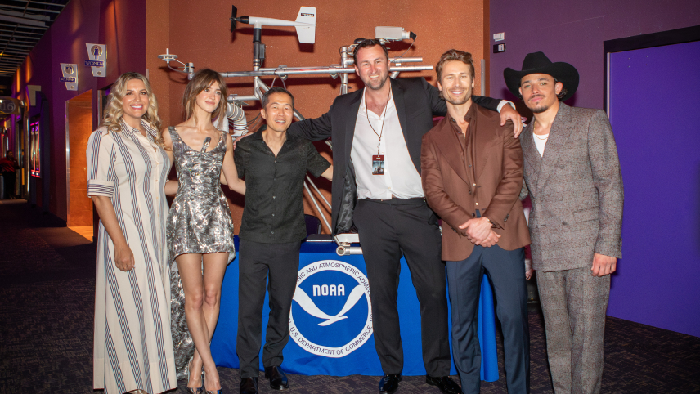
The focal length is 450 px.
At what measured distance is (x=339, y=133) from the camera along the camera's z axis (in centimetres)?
259

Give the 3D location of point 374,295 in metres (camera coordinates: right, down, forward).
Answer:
(0.14, 0.55, 2.50)

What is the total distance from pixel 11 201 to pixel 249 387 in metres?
18.0

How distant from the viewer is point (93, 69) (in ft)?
23.2

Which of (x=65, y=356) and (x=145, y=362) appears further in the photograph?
(x=65, y=356)

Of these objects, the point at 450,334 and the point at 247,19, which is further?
the point at 247,19

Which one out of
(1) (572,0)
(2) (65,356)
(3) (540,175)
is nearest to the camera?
(3) (540,175)

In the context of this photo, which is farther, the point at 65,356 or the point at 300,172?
the point at 65,356

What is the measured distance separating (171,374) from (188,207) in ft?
3.06

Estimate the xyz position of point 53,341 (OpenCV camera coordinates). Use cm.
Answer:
(-225, 110, 339)

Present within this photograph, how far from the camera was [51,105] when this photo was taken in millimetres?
10836

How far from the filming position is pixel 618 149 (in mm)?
3629

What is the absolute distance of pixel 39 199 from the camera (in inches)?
524

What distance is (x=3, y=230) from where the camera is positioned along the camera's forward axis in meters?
9.08

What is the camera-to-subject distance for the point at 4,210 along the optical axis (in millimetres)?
12930

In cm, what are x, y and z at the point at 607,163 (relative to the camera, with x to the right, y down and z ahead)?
(115, -15, 200)

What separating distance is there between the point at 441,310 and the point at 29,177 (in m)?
16.1

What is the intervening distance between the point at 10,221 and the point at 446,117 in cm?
1184

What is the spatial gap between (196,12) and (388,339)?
420 cm

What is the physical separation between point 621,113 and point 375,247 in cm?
250

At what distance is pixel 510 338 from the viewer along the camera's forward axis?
211 centimetres

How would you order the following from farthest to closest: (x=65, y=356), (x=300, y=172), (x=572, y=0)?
1. (x=572, y=0)
2. (x=65, y=356)
3. (x=300, y=172)

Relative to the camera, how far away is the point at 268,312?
108 inches
